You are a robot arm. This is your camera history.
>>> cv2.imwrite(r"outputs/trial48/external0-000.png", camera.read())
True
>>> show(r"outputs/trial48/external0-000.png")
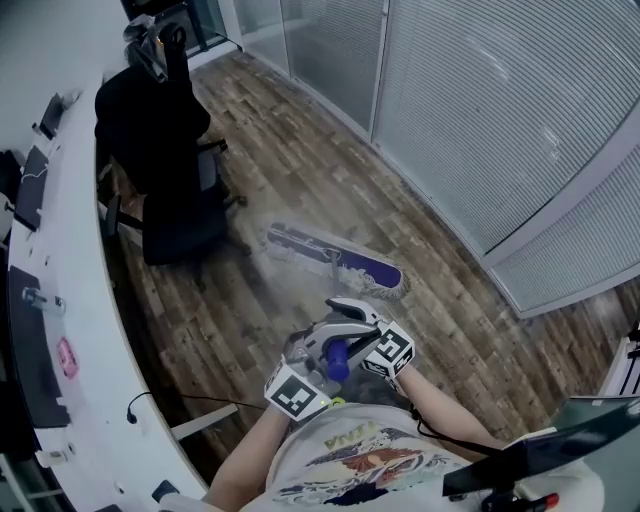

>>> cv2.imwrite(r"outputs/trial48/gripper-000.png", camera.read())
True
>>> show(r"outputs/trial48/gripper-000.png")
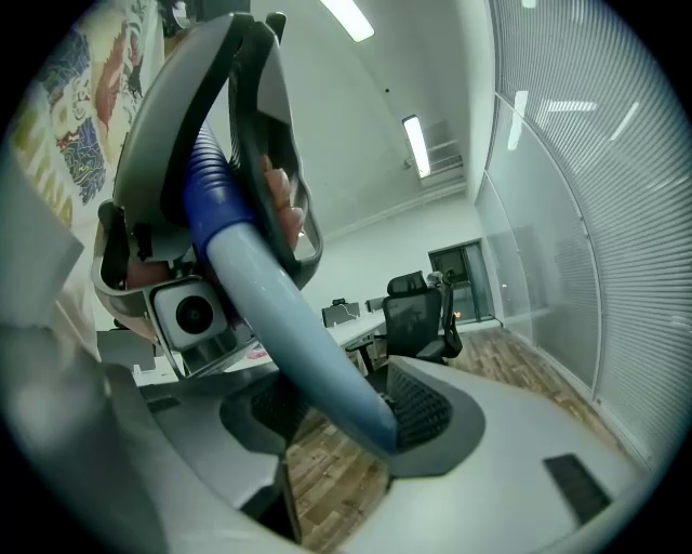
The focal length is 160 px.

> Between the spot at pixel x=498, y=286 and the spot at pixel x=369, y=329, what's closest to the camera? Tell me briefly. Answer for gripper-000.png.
The spot at pixel x=369, y=329 is closer.
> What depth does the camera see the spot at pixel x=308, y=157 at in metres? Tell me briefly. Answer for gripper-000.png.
Somewhere near 2.63m.
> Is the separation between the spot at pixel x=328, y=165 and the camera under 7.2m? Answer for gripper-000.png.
yep
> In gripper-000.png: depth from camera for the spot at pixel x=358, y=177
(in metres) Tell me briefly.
Its depth is about 3.27m.
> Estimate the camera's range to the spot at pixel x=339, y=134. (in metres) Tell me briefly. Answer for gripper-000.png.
The spot at pixel x=339, y=134 sits about 2.30m away.
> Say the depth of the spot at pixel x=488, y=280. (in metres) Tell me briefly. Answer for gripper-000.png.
I'd estimate 3.17m.
